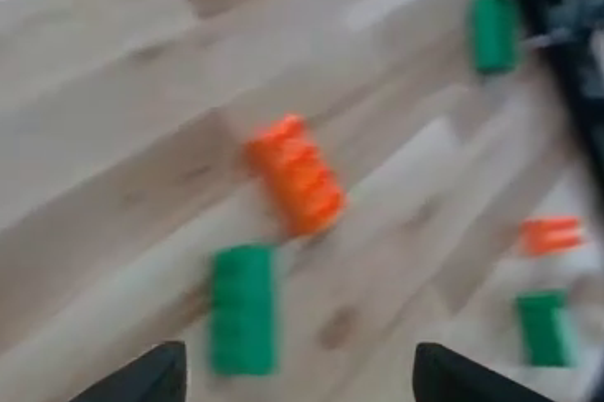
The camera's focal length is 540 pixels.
The overall length of the green block near column 245, row 266 works out to 6.3 cm.
The orange-red block near column 284, row 154 has a width of 3.6 cm.
Physically, the orange-red block near column 284, row 154 is about 6.3 cm in length.
The true width of the green block near column 245, row 266 is 3.2 cm.
A string stretched from the green block near column 245, row 266 to the orange-red block near column 284, row 154 would measure 7.3 cm.
